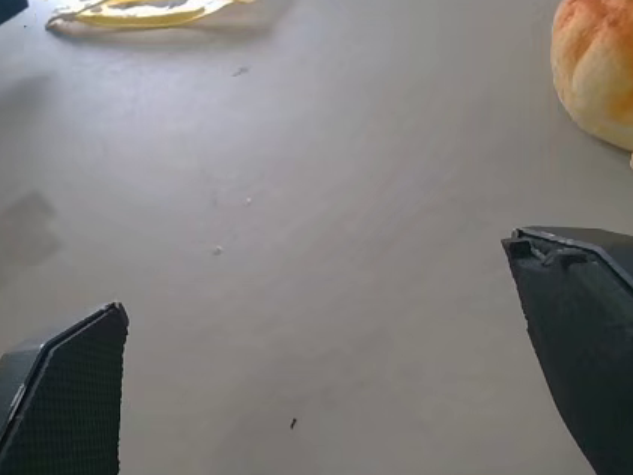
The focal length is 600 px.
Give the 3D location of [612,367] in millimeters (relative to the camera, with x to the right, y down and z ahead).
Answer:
(34, 15, 71)

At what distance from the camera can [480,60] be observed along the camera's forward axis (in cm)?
24.8

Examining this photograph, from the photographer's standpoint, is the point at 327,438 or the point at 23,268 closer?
the point at 327,438

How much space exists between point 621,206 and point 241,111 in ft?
0.54

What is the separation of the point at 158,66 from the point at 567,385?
0.31 meters

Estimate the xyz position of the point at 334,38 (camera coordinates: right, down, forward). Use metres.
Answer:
(0.009, -0.101, 0.301)

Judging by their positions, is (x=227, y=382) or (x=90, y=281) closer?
(x=227, y=382)

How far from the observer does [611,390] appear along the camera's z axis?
72mm

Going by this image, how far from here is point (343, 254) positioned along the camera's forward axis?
7.40 inches

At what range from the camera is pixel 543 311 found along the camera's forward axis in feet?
0.29

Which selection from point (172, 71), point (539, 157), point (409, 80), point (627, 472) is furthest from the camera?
point (172, 71)

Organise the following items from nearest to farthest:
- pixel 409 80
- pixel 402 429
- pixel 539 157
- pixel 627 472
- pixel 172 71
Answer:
pixel 627 472 → pixel 402 429 → pixel 539 157 → pixel 409 80 → pixel 172 71

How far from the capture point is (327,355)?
16.2 centimetres

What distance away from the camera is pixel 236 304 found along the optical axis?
185 millimetres

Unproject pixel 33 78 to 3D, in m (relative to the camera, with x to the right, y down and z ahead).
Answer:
(-0.189, -0.107, 0.378)

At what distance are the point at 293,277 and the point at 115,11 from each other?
0.29 metres

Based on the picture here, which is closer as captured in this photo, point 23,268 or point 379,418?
point 379,418

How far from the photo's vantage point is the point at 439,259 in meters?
0.18

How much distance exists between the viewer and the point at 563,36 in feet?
0.63

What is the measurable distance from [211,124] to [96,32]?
193mm

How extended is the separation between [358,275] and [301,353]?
0.03 metres

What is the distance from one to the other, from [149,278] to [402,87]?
0.425 ft

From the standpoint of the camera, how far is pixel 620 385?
70 mm
